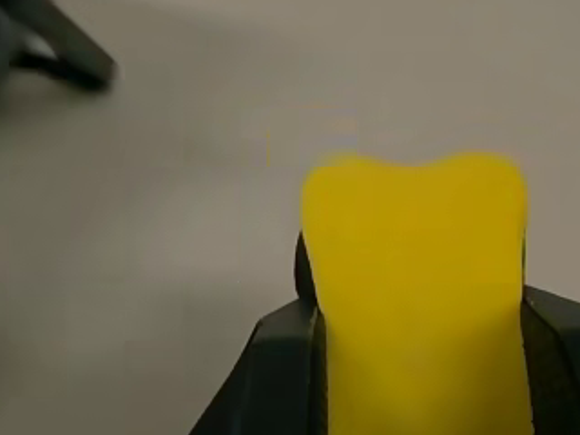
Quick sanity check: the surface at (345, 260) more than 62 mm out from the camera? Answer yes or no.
Yes

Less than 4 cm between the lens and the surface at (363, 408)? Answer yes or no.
No

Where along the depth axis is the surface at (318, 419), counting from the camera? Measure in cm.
7.2 cm

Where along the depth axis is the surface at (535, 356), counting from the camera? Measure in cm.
8.0 cm

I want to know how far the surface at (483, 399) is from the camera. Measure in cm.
8.2 cm

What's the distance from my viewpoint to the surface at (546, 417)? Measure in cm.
7.6 cm

